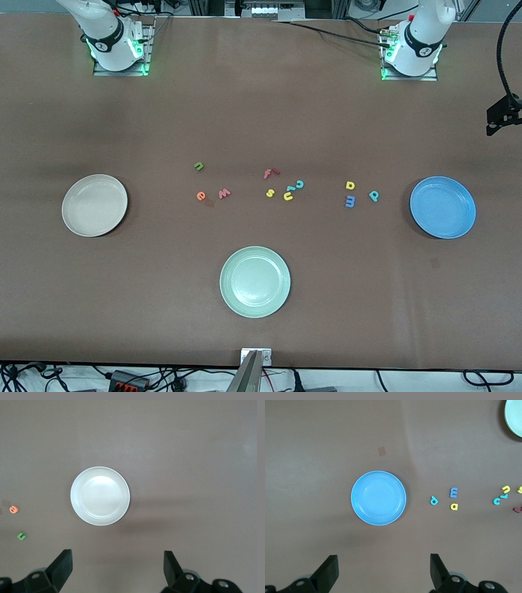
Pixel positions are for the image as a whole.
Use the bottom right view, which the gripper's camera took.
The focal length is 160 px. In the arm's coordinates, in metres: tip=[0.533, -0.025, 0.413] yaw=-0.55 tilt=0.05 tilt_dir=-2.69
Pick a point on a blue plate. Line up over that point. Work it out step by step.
Blue plate: pixel (378, 498)
Where the gripper would land: (395, 500)
Offset right in the image: about -0.063 m
Offset up in the image: about 0.007 m
Image right, in the arm's axes = (cos(yaw), sin(yaw)) = (cos(-0.55), sin(-0.55)) = (0.853, -0.523)
Image up, in the arm's axes = (-sin(yaw), cos(yaw)) = (0.523, 0.853)
Move = offset right * image right + offset up * image up = -0.063 * (0.853, -0.523) + 0.007 * (0.523, 0.853) = (-0.050, 0.039) m
Goal = tip + move = (0.533, -0.025) + (-0.050, 0.039) = (0.483, 0.014) m
Distance to move = sqrt((-0.050)^2 + 0.039^2) = 0.063 m
Lined up before moving (within 0.02 m)? 0.063 >= 0.02, so no
